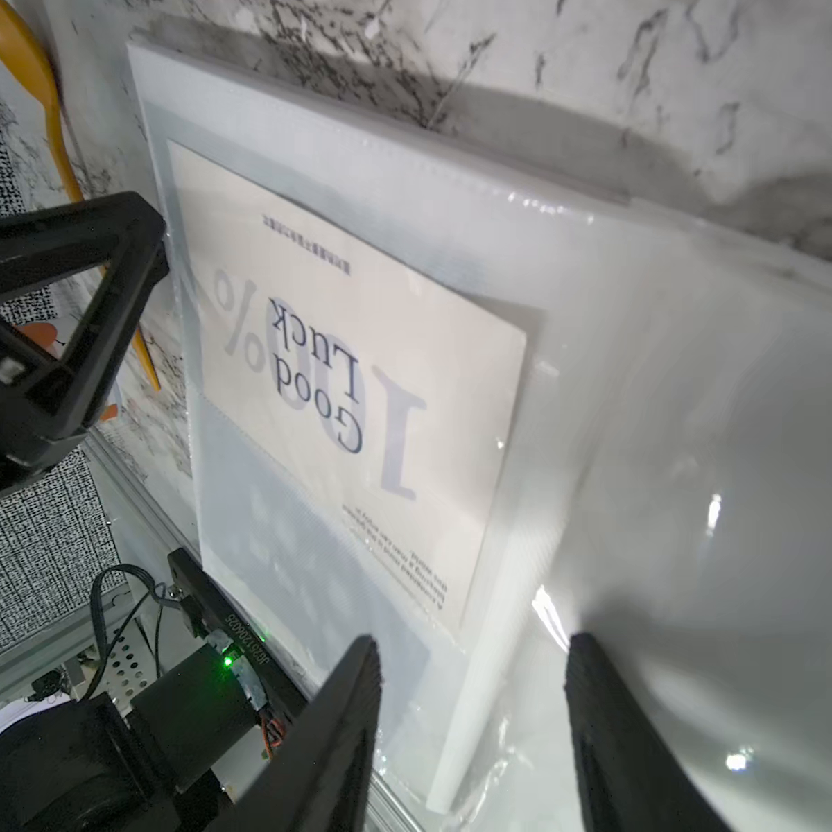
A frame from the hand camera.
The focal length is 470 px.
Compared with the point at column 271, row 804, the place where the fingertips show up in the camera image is higher.
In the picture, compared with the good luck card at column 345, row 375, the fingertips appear lower.
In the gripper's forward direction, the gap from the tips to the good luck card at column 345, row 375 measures 5.2cm.
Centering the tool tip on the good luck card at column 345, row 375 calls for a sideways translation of 3.6cm left.
